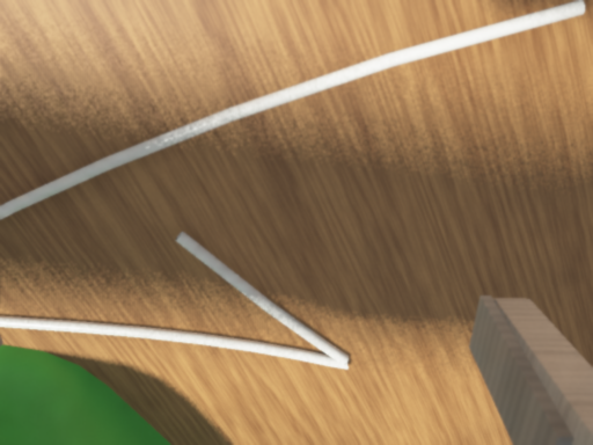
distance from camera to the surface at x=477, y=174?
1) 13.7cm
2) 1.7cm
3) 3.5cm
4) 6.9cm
1) 13.7cm

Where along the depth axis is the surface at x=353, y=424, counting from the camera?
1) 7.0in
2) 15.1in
1) 7.0in

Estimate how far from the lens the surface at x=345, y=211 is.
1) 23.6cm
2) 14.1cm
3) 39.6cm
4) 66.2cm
2) 14.1cm

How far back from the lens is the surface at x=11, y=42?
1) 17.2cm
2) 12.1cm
2) 12.1cm

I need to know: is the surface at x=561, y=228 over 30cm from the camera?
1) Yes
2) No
2) No

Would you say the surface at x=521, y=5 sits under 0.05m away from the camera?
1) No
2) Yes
1) No

